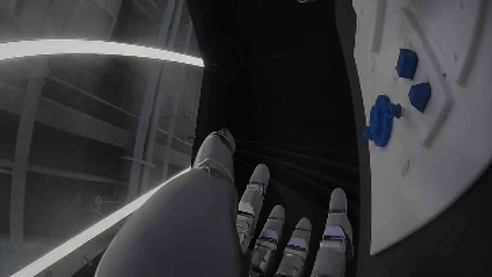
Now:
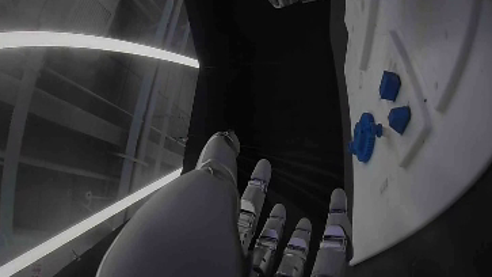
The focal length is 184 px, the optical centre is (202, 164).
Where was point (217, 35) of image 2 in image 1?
[220, 32]
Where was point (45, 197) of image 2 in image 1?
[54, 204]
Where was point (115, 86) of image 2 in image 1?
[120, 89]
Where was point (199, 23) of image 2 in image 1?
[202, 21]
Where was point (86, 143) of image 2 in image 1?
[93, 148]
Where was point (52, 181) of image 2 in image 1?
[60, 187]
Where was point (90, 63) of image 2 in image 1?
[94, 68]
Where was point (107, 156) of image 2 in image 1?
[115, 160]
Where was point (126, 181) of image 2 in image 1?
[135, 184]
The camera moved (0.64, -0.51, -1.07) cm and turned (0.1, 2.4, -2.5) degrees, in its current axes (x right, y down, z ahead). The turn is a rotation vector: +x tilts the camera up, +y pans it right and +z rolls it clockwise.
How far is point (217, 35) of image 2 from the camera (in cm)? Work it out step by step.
In image 1: (220, 32)
Lens distortion: too large to triangulate
Depth ≈ 137.2 cm
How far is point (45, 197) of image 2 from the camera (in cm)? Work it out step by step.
In image 1: (54, 204)
Lens distortion: too large to triangulate
Depth ≈ 162.3 cm
